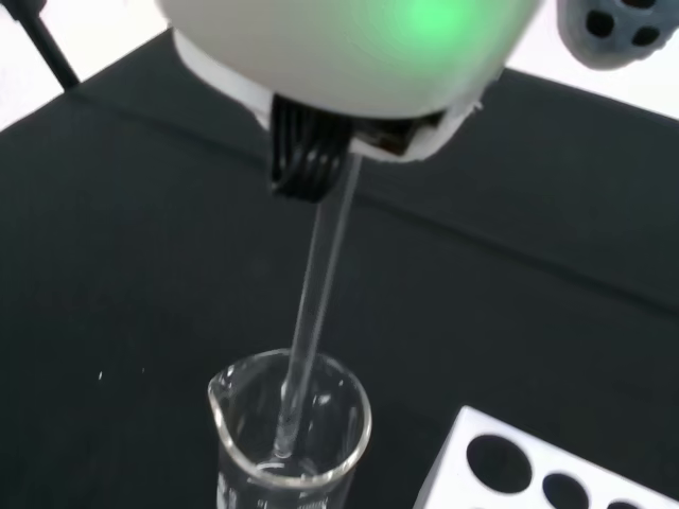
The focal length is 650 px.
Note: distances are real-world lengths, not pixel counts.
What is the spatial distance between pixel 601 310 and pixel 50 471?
0.390 meters

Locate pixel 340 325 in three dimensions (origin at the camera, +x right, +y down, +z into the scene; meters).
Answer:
(-0.002, 0.049, 0.451)

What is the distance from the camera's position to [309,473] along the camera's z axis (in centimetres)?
34.7

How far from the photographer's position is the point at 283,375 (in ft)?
1.007

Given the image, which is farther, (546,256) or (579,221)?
(579,221)

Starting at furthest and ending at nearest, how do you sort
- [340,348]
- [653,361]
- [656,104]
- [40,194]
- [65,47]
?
[656,104] → [65,47] → [40,194] → [653,361] → [340,348]

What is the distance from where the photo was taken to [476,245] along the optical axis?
534 millimetres

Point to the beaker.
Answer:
(292,441)

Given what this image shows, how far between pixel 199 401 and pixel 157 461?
44 mm

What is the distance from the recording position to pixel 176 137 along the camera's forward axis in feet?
1.912

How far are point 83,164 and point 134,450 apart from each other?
270mm

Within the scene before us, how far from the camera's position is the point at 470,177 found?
0.603m

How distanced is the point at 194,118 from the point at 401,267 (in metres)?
0.254

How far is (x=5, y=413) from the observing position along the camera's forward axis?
369mm

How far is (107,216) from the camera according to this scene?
0.496 metres

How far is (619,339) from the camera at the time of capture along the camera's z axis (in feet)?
1.569

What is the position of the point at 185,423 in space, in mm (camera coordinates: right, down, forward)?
(-92, 98, 380)

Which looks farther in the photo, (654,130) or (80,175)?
(654,130)

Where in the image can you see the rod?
(314,317)
